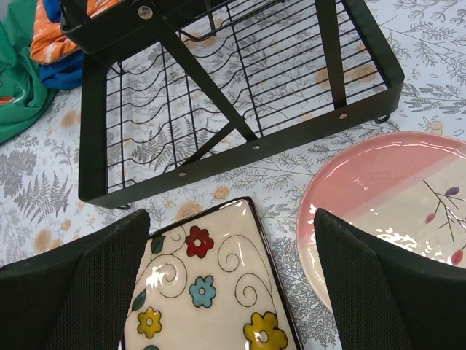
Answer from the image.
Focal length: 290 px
To slip past the pink-and-cream plate located at (395,185) without contact, should the gripper travel along the left or right part of the frame? Left.
If the camera pans left, does the pink-and-cream plate located at (395,185) leave the frame earlier or later than whatever is at the centre right now? Earlier.
